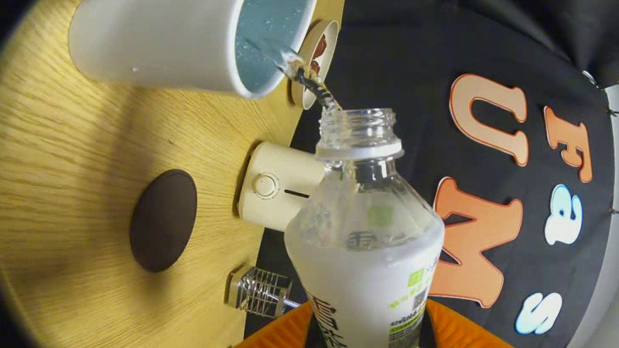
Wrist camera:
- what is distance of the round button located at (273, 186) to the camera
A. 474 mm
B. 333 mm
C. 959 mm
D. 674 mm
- B. 333 mm
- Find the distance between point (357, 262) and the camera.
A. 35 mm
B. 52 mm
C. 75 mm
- C. 75 mm
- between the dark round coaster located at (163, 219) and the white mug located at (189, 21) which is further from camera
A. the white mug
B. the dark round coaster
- B. the dark round coaster
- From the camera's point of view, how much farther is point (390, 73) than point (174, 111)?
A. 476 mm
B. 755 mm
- A. 476 mm
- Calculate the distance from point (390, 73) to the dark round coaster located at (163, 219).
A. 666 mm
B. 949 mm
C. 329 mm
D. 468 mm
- A. 666 mm
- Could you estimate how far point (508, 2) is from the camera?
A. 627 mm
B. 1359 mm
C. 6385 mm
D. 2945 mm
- A. 627 mm
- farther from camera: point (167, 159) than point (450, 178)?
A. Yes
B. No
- B. No
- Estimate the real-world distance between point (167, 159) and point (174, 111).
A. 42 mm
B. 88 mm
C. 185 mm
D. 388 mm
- A. 42 mm
